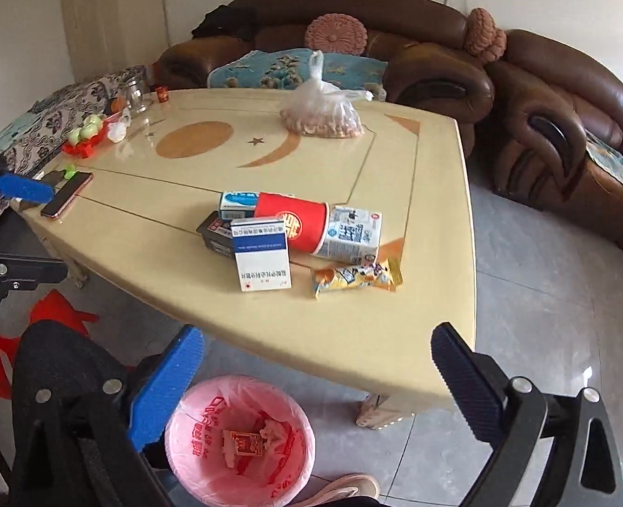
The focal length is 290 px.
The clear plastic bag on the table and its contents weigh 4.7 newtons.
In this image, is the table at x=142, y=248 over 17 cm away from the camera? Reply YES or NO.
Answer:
YES
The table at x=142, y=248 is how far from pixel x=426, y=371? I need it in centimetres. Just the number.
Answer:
43.3
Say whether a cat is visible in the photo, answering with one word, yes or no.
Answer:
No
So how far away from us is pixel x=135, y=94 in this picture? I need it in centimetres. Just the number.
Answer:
75.2
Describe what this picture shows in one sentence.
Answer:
A living room with a cream table holding several boxes, a red cylindrical container, a snack packet and a plastic bag, with brown leather sofas behind it, a pink-lined bin below and gripper jaws in the foreground.
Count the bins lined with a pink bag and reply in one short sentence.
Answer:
There is one bin lined with a pink bag.
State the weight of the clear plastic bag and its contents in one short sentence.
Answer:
The bag and its contents weigh 4.7 newtons.
